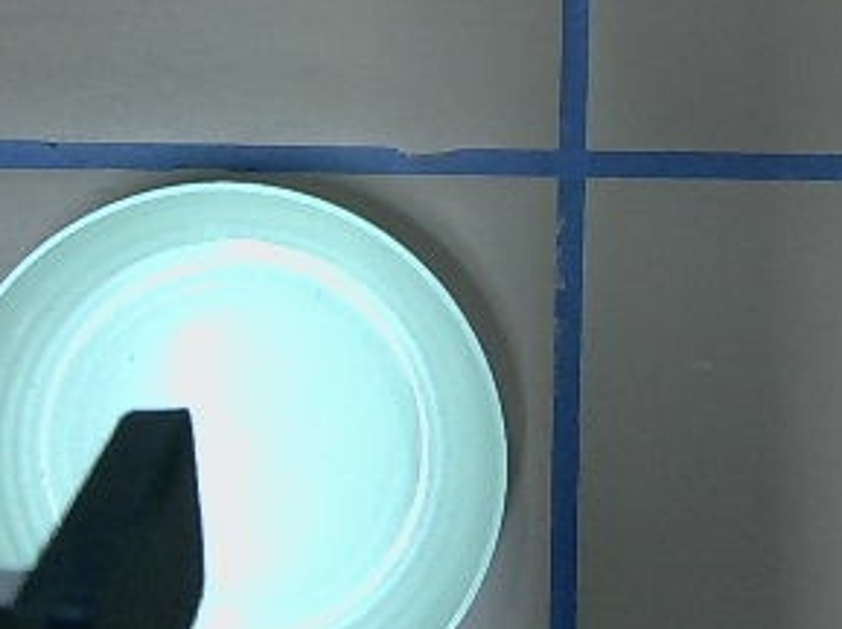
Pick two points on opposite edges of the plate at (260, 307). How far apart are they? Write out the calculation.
Physical size ~ 19.9 cm
Edge pixels: (7, 279), (459, 618)
Apparent size = sqrt((459 - 7)**2 + (618 - 279)**2) = 565 px
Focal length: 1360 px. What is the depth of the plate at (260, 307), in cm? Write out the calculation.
Depth = focal length * physical size / apparent size = 1360 * 19.9 / 565 = 47.9 cm
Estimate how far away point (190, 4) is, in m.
0.49
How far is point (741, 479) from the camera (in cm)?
50.1
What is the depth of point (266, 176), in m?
0.49
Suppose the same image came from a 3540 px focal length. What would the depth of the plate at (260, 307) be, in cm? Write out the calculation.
Depth = focal length * physical size / apparent size = 3540 * 19.9 / 565 = 124.7 cm
